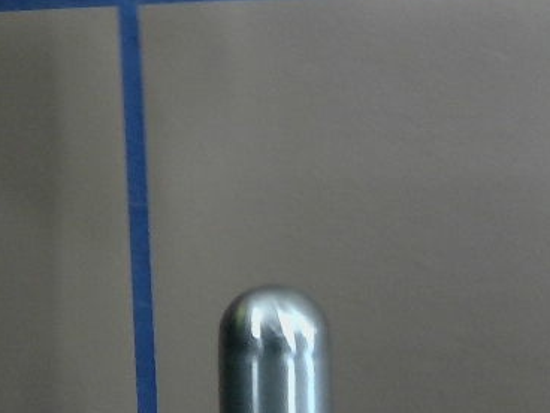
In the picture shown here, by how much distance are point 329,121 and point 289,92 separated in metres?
0.022

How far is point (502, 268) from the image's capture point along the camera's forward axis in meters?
0.302

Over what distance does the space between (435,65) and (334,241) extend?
0.086m

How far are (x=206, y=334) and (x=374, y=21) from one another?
156mm

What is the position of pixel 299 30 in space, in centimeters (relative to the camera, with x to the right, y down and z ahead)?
(1.0, -7.5, 29.5)

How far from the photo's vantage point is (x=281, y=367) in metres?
0.148

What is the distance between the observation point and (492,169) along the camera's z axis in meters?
0.296

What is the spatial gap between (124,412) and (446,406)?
5.79 inches

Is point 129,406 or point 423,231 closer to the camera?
point 423,231

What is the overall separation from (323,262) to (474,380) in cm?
8.2

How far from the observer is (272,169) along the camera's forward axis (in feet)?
0.999

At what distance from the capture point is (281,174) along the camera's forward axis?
0.999ft

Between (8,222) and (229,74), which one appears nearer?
(229,74)

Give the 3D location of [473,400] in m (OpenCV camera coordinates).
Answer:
(0.086, 0.084, 0.311)

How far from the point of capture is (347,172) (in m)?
0.302

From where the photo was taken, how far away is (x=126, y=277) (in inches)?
12.55

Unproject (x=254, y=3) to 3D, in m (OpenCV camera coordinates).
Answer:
(-0.009, -0.087, 0.295)

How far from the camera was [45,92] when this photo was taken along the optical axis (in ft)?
1.017

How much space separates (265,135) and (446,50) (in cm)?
8.3

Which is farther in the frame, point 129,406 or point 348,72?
point 129,406

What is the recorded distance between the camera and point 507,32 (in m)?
0.287
